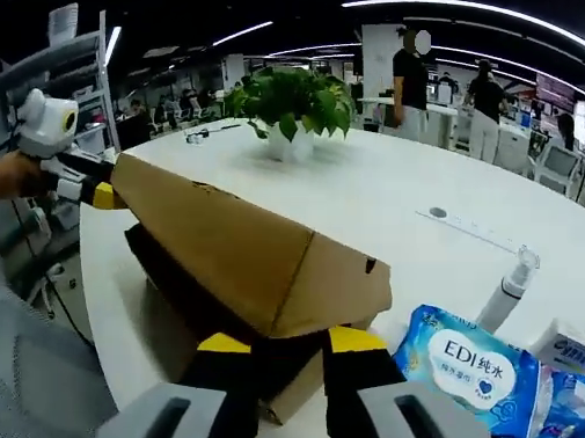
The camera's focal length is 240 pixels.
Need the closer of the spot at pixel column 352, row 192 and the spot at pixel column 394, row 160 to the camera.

spot at pixel column 352, row 192

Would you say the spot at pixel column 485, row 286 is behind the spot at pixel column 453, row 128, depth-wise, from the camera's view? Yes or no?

no

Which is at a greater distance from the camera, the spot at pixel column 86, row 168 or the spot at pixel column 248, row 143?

spot at pixel column 248, row 143

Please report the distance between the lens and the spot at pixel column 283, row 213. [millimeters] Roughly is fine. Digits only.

465

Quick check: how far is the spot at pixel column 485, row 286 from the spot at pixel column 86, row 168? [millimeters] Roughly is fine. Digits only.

581

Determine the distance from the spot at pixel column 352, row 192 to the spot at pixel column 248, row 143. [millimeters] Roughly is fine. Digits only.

590

